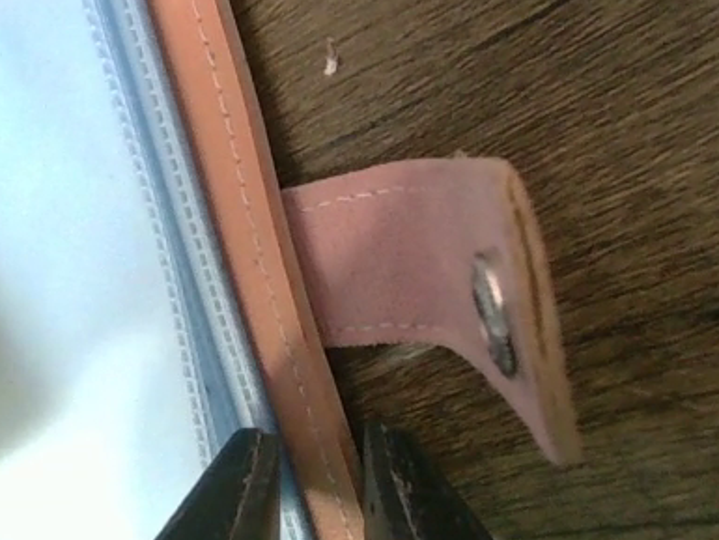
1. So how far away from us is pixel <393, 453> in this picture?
Estimated at 87 millimetres.
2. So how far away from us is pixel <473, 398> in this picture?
Estimated at 92 millimetres.
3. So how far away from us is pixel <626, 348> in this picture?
Estimated at 82 millimetres.
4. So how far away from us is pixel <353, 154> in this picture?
Estimated at 88 millimetres.
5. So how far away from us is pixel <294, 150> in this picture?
Estimated at 91 millimetres.
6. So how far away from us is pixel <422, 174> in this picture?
Estimated at 84 millimetres.
